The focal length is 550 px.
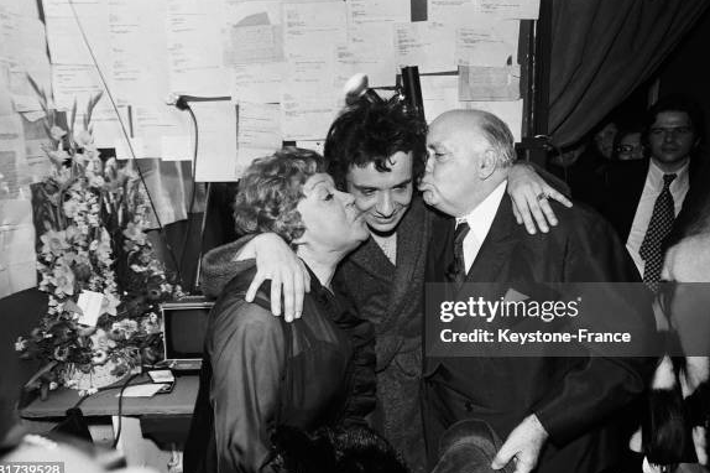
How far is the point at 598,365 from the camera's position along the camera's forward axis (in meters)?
1.24

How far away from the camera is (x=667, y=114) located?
94.2 inches

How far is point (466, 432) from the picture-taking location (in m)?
1.37

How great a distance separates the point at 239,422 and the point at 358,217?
581mm

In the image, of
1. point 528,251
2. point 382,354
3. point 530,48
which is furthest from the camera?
point 530,48

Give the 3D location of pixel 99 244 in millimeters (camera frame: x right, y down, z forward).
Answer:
(-856, 27, 1849)

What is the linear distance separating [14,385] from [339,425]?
3.86ft

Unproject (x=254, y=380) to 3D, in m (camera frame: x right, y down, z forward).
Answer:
(-0.21, 0.29, 1.13)

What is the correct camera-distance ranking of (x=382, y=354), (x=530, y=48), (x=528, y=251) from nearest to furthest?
(x=528, y=251), (x=382, y=354), (x=530, y=48)

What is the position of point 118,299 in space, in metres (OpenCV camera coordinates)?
(-0.81, 0.21, 1.89)

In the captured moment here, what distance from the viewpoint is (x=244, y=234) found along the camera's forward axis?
4.99 ft

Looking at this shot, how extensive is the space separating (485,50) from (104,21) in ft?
4.79

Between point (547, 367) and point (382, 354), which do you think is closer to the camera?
point (547, 367)

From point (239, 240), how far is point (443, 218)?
0.59m

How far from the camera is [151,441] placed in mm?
2063

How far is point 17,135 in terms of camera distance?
181 cm

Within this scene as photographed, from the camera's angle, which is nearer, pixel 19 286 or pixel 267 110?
pixel 19 286

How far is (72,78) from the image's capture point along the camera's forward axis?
2.13 meters

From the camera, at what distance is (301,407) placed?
4.07 ft

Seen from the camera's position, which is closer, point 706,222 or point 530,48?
point 706,222

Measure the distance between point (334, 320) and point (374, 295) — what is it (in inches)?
11.6

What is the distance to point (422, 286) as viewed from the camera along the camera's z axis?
63.1 inches

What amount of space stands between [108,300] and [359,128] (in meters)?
1.04
